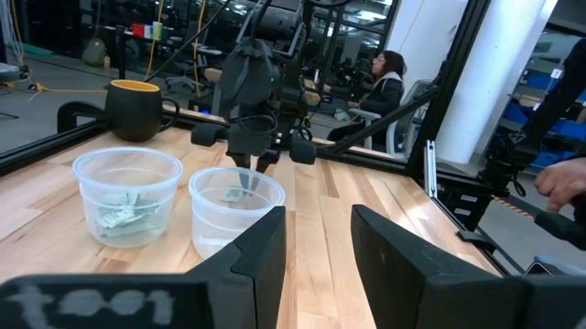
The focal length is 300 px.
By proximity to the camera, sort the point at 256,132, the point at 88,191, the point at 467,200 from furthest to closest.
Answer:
the point at 467,200 → the point at 256,132 → the point at 88,191

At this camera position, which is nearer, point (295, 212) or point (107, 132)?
point (295, 212)

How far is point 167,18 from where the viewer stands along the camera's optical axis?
11.916 feet

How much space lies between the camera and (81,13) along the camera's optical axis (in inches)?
153.34

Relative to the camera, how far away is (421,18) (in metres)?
2.863

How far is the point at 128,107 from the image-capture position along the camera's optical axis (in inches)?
21.06

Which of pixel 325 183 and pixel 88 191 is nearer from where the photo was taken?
pixel 88 191

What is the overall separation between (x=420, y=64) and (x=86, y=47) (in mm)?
4331

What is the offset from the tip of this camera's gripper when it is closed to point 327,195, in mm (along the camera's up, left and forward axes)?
(-33, -50, 446)

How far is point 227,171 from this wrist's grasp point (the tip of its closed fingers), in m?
0.264

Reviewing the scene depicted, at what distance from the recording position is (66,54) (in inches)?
160.94

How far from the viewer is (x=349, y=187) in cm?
61.2

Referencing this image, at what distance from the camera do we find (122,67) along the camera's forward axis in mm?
3516

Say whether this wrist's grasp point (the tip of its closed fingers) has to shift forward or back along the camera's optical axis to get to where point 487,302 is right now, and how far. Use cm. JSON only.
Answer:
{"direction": "back", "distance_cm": 6.7}

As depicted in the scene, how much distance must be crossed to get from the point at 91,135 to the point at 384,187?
596 millimetres

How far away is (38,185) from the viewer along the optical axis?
0.381m

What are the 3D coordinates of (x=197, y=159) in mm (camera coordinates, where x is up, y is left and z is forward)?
(15, 190, 575)

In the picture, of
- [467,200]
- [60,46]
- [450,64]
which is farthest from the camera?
[60,46]

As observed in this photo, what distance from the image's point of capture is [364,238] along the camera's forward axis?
90 millimetres

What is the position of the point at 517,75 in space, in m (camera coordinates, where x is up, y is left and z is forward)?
(1.048, -2.538, 3.339)

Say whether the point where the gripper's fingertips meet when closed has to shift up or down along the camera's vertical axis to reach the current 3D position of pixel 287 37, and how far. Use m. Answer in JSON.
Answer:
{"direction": "up", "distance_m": 0.190}

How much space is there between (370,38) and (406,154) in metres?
2.852

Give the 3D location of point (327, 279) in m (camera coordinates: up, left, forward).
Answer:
(-0.130, -0.037, 0.344)

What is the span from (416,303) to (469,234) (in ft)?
1.793

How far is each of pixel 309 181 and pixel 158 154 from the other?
31.3 cm

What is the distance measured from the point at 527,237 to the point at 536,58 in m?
2.382

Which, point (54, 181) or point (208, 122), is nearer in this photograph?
point (54, 181)
